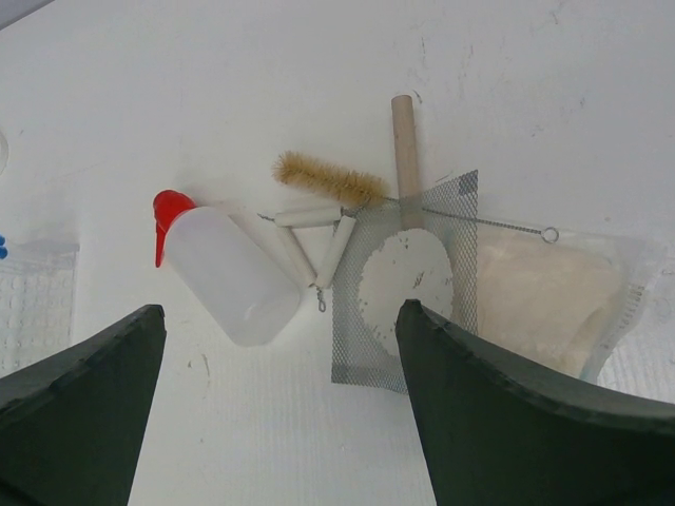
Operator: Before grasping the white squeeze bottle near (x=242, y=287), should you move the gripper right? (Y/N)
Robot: N.
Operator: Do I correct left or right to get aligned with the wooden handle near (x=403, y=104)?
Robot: Right.
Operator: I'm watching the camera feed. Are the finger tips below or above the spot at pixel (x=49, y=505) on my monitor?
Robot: Above.
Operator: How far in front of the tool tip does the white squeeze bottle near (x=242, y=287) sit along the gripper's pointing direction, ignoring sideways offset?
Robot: ~10.1 cm.
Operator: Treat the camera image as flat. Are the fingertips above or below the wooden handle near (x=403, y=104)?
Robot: Below.
